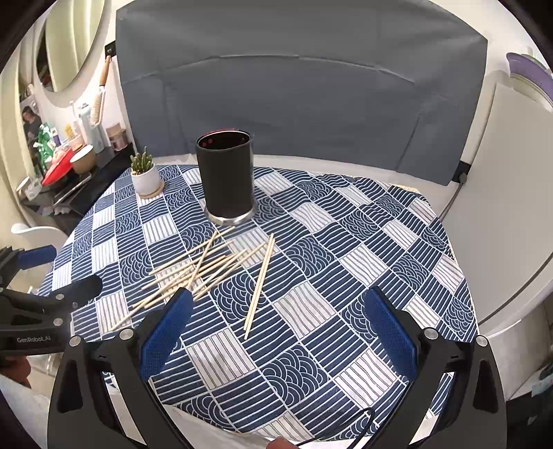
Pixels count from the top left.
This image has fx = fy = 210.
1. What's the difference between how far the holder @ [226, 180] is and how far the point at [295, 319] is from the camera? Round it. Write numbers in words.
seven centimetres
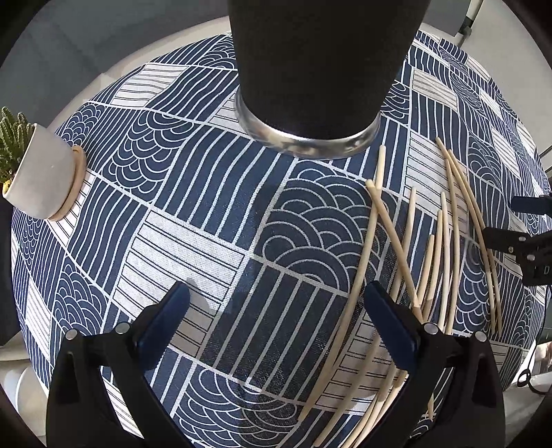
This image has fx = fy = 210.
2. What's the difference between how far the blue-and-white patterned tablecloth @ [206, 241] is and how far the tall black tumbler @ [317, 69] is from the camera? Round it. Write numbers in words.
four centimetres
